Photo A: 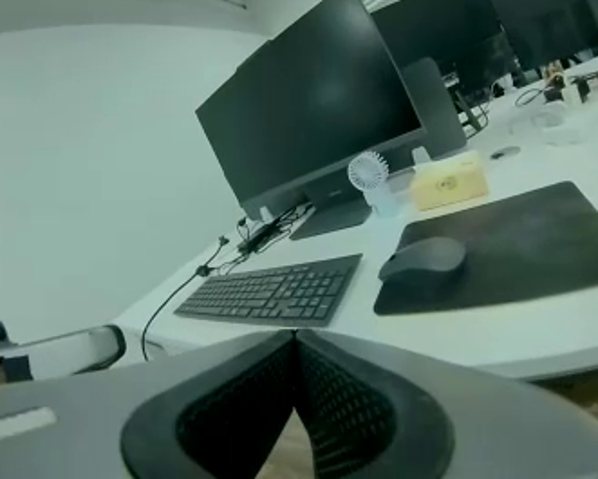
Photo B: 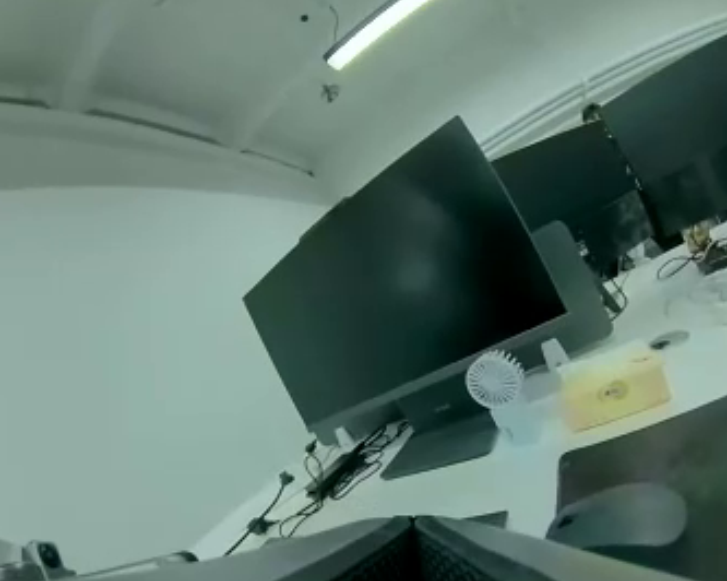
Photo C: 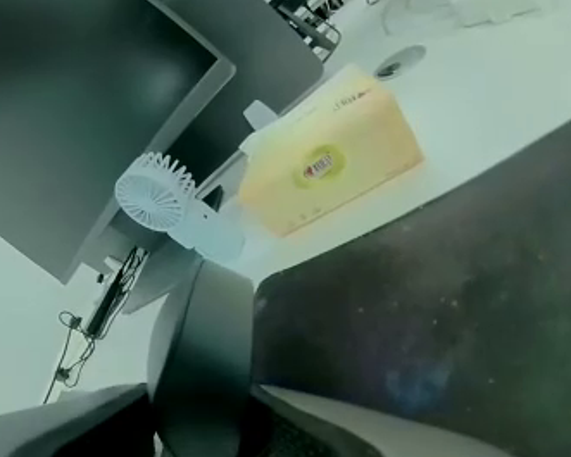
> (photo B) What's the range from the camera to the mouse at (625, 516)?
~0.5 feet
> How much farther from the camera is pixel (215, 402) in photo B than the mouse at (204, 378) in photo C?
5.1 feet
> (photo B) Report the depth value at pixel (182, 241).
~6.9 feet
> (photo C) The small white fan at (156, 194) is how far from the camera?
~0.6 feet
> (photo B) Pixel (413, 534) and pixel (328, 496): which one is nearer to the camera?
Pixel (413, 534)
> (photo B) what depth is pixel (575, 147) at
~2.5 feet
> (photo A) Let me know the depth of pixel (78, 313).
~4.0 feet
